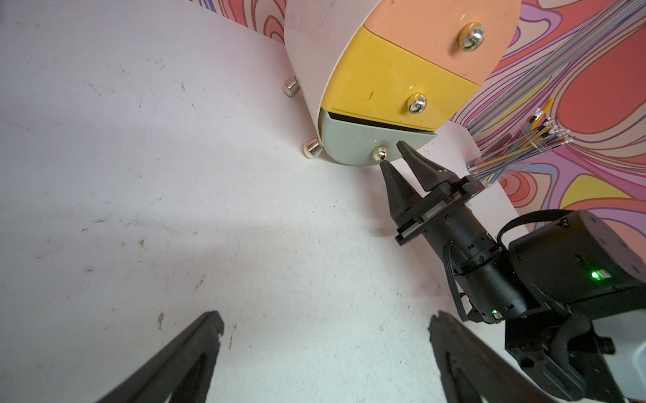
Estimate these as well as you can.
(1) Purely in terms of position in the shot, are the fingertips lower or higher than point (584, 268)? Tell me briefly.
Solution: In the shot, the fingertips appear lower than point (584, 268).
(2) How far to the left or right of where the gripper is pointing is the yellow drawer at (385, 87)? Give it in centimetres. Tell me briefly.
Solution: About 6.3cm right, I think.
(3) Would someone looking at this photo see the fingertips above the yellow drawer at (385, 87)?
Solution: No.
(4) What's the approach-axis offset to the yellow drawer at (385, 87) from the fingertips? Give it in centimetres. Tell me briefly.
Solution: 19.7cm.
